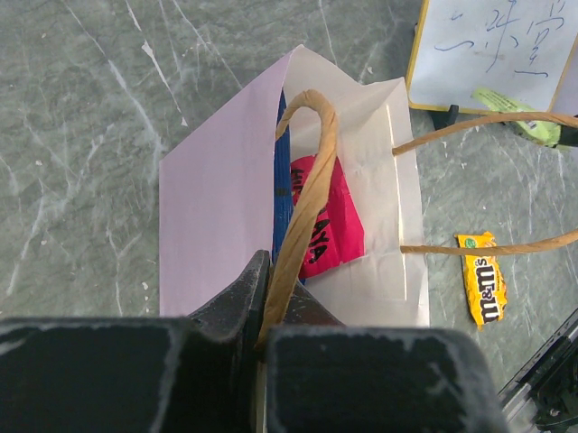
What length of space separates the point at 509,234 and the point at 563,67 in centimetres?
26.8

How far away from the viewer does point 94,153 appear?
1.052 feet

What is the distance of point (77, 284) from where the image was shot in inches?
11.70

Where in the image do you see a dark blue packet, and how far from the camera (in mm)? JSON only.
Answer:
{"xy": [283, 185], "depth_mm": 172}

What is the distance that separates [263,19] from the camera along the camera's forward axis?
0.417m

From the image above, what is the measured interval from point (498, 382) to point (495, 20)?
46.4cm

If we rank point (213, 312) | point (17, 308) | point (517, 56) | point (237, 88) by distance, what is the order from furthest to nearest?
point (517, 56), point (237, 88), point (17, 308), point (213, 312)

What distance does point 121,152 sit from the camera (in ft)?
1.081

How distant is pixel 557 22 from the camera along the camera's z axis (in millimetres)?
486

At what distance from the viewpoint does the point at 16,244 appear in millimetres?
286

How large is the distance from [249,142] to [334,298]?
10.8 cm

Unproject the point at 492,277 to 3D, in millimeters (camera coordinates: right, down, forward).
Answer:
(261, 75, 448)

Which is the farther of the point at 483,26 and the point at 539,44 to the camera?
the point at 539,44

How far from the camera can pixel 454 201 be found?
0.480 m

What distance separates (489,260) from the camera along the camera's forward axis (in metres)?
0.451

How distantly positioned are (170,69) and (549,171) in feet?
1.956

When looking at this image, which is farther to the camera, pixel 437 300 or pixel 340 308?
pixel 437 300

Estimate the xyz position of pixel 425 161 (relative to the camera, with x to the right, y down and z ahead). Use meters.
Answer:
(0.185, -0.078, 0.473)

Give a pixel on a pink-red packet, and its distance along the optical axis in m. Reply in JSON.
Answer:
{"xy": [327, 221], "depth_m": 0.225}
